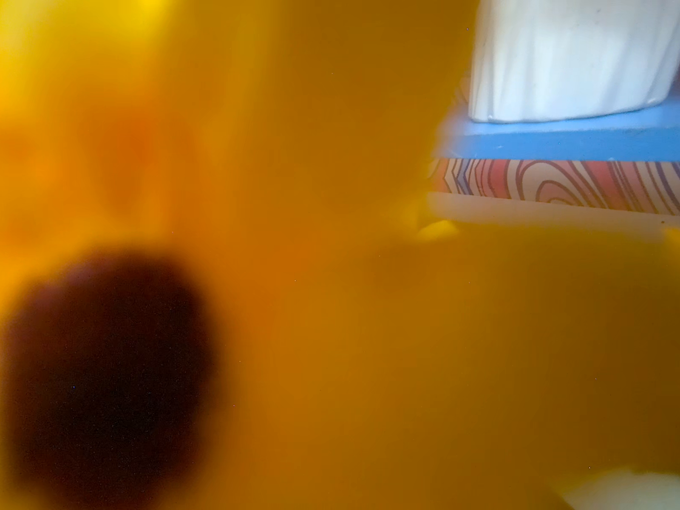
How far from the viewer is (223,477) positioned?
0.06 m

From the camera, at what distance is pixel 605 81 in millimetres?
142

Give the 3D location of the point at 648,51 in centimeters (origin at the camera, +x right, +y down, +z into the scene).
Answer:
(13.8, -8.5, 13.7)

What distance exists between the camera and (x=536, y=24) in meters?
0.14

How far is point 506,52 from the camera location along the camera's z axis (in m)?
0.15

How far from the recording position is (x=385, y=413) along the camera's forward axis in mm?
65

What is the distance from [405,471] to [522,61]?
173mm

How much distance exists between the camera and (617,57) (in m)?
0.14

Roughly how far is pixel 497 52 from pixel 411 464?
17.6cm

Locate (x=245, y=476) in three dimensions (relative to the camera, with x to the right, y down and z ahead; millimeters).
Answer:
(-21, 46, 63)

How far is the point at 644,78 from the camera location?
0.14 meters

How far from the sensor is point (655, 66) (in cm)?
13.9

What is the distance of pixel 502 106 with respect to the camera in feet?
0.51

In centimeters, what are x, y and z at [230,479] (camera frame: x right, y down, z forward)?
(-2.3, 4.4, 5.9)
